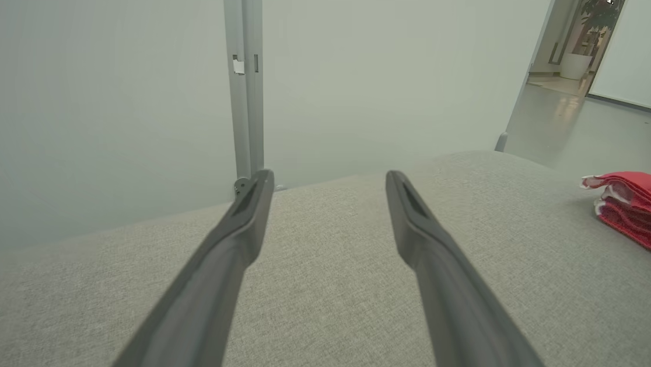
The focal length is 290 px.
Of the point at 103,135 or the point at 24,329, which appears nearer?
the point at 24,329

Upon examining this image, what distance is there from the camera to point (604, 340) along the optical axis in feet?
0.71

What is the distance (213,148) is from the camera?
1.897 ft

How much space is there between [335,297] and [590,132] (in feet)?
9.77

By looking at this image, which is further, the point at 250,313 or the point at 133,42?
the point at 133,42

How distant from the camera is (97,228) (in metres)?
0.54

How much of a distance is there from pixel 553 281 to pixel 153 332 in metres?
0.33

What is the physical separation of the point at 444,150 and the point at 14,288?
1.01 m

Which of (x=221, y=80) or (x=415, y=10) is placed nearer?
(x=221, y=80)

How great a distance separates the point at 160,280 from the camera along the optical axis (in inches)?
9.16

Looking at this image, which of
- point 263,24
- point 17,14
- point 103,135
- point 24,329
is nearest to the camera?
point 24,329

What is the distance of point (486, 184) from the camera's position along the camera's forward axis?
430mm

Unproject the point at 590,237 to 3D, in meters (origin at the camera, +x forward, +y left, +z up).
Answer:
(0.332, -0.309, -0.063)

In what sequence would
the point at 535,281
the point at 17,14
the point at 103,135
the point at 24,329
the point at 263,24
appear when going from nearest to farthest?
1. the point at 24,329
2. the point at 535,281
3. the point at 17,14
4. the point at 103,135
5. the point at 263,24

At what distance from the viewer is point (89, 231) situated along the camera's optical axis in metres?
0.53

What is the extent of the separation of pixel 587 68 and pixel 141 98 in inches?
180.74

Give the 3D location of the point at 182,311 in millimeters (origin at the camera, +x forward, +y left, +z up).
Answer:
(58, 29, -26)

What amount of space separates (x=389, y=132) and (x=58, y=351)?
0.77 metres

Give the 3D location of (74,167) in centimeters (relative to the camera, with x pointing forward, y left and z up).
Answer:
(47.2, 43.4, 2.7)

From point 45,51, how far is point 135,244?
14.09 inches

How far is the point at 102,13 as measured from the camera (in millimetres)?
394

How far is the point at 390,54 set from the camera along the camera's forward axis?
2.256 ft

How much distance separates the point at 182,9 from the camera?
0.44m
